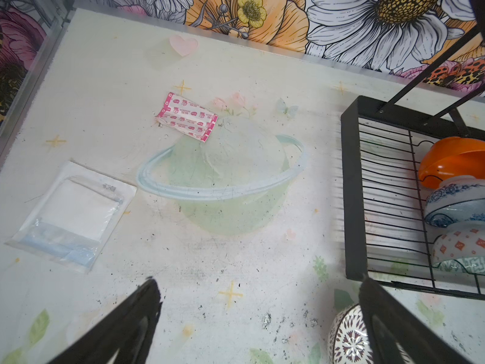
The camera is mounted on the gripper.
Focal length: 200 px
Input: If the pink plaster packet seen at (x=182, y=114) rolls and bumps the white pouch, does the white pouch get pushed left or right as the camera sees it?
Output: Left
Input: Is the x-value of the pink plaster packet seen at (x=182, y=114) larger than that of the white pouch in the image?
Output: Yes
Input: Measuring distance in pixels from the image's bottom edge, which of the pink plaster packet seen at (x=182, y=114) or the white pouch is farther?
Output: The pink plaster packet
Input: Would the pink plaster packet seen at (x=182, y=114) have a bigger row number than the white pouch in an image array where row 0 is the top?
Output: No
